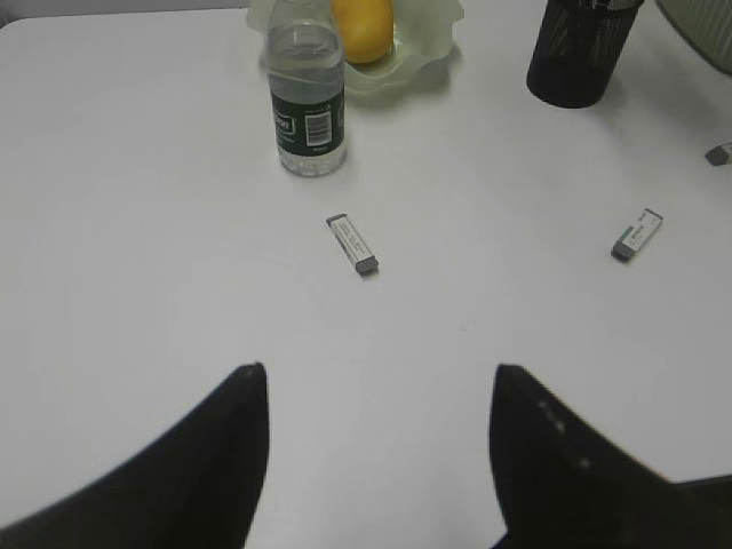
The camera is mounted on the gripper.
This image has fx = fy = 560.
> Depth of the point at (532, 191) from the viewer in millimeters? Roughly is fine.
~479 mm
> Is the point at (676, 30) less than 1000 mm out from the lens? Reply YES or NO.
YES
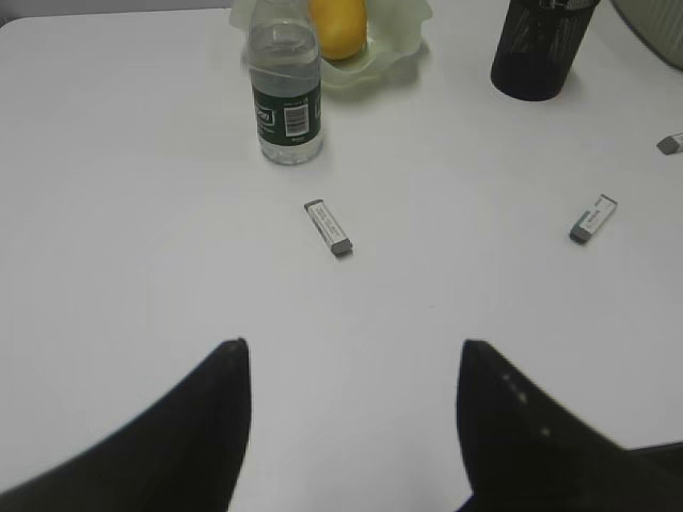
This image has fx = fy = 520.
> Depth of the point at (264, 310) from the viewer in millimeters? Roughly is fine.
~389 mm
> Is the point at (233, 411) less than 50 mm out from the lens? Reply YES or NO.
NO
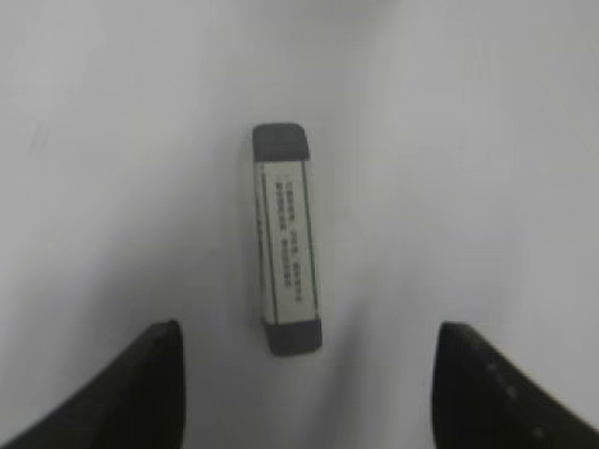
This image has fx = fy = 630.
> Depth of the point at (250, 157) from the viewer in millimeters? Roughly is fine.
~181 mm
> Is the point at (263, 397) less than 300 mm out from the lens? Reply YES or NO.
YES
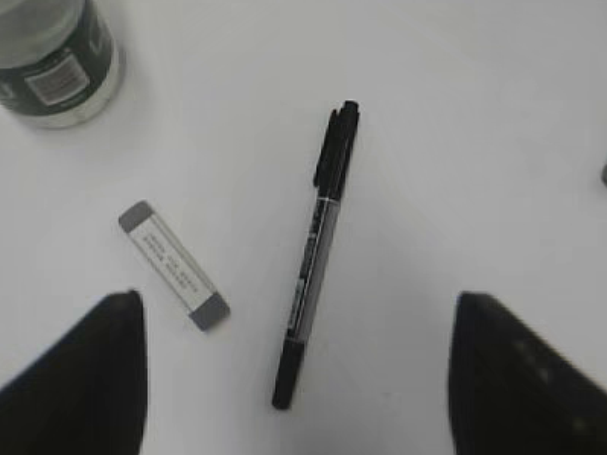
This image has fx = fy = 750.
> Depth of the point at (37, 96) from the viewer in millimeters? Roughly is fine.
~302 mm
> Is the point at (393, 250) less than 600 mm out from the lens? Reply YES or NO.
YES
